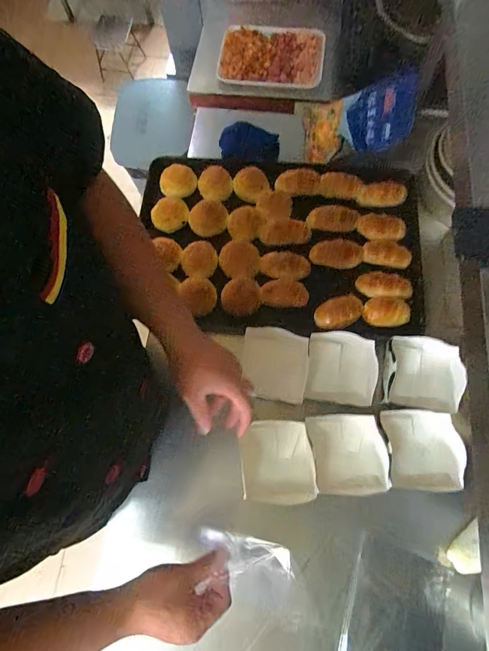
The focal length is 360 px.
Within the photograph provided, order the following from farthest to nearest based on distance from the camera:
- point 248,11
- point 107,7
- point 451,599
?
point 107,7, point 248,11, point 451,599

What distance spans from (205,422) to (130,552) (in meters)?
0.37

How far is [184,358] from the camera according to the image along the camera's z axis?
460 millimetres

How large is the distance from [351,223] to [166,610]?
2.333ft

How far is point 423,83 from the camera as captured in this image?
790 millimetres

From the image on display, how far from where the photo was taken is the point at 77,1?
2.02m

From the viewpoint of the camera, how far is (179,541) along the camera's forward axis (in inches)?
25.68

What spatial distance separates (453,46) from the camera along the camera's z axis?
29.19 inches

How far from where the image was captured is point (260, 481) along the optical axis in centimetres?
64.5

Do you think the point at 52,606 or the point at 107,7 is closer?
the point at 52,606

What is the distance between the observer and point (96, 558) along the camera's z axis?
25.85 inches

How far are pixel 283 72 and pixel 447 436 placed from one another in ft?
2.93

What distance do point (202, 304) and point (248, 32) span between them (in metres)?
0.76

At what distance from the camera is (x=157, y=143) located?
1.25 metres

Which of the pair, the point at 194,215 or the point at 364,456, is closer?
the point at 364,456

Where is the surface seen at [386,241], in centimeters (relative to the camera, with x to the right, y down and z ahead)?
(29.4, -17.4, 74.8)

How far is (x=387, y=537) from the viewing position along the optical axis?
0.62 meters

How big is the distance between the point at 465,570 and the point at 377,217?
2.134 feet

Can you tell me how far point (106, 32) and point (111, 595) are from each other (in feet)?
8.40

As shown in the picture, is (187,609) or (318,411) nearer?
(187,609)

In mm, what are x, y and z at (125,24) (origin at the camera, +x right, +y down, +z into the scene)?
(-673, -1698, 2045)

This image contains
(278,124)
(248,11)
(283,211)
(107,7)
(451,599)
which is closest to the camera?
(451,599)

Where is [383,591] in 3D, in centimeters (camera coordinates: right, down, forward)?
(23.0, 44.1, 60.0)
